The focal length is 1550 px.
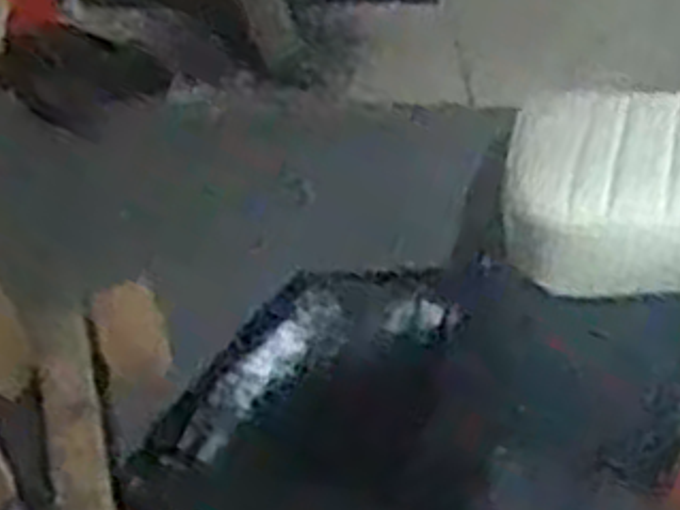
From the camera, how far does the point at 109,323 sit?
1297 millimetres

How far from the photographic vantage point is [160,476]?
3.888ft

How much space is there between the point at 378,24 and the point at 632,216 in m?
0.858

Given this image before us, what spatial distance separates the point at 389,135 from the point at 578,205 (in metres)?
0.338

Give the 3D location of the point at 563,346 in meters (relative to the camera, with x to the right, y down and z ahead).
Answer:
(0.207, 0.085, 1.421)

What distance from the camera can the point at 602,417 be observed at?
4.486ft

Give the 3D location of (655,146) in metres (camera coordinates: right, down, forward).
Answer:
(0.317, -0.110, 1.535)

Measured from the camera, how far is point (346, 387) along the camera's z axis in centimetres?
128.6

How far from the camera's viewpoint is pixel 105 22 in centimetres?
270.8

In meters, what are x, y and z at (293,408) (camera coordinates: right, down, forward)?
(-0.037, 0.123, 1.250)

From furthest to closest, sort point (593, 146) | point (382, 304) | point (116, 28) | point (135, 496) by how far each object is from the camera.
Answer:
1. point (116, 28)
2. point (593, 146)
3. point (382, 304)
4. point (135, 496)

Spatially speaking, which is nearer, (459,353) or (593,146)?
(459,353)

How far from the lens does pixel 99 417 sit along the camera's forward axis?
127.9cm

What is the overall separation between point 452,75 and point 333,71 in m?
0.175

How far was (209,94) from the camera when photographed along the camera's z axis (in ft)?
5.804

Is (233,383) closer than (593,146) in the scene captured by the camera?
Yes

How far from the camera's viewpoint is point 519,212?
1549mm

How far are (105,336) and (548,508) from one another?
0.396m

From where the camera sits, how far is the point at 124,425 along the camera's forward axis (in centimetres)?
133.2

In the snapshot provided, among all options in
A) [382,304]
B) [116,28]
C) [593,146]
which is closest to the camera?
[382,304]

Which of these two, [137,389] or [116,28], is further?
[116,28]

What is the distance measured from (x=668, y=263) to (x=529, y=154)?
20.9 centimetres

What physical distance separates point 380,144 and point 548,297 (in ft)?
1.303
